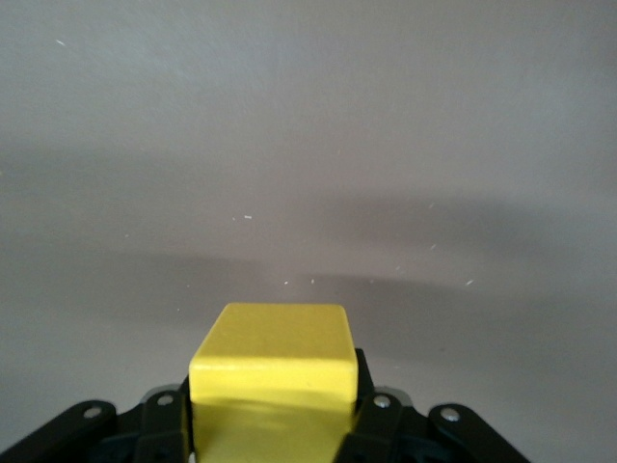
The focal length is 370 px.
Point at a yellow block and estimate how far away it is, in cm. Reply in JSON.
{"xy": [273, 370], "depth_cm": 11.7}
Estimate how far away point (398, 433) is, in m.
0.100
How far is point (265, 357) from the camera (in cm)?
11.9
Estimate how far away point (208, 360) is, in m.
0.117
